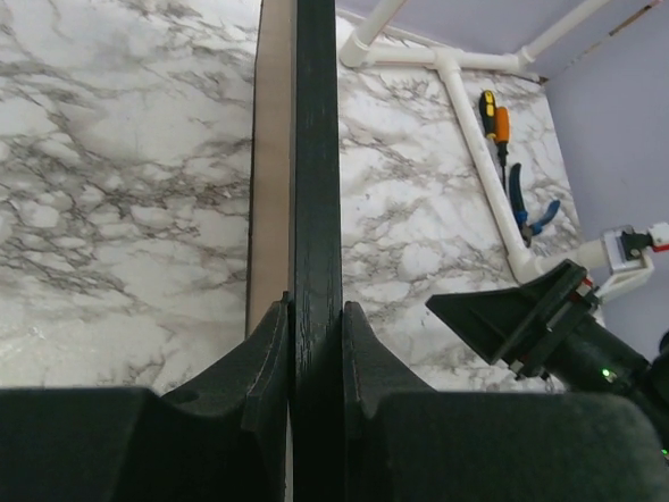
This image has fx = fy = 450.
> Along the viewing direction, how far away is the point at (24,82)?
About 16.7 inches from the camera.
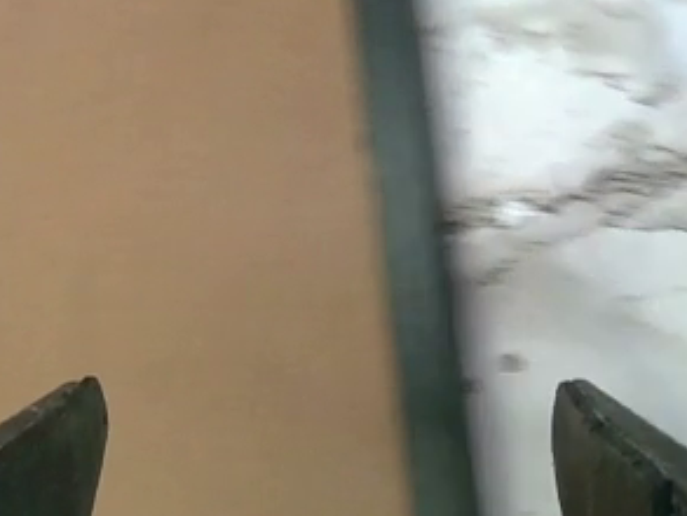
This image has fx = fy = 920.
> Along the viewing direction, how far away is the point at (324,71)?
About 9.3 inches from the camera.
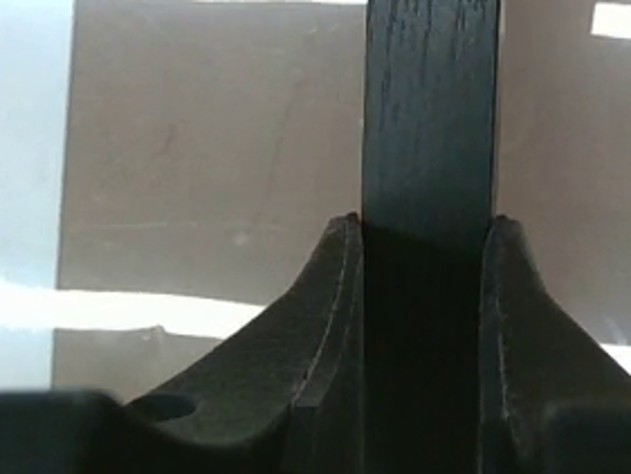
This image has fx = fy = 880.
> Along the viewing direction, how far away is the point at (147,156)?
About 7.8 inches from the camera.
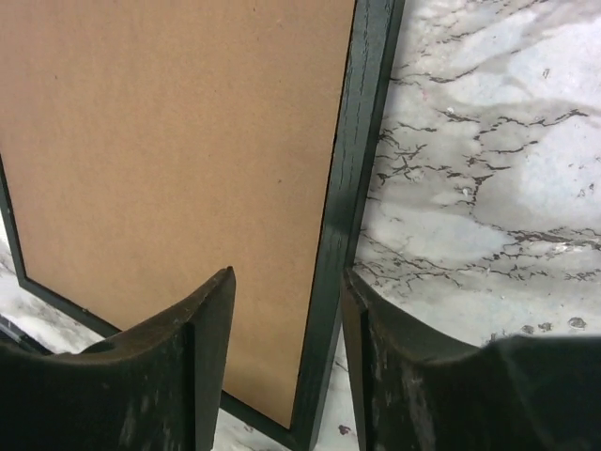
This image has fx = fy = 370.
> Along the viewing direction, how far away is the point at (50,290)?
About 14.8 inches from the camera.
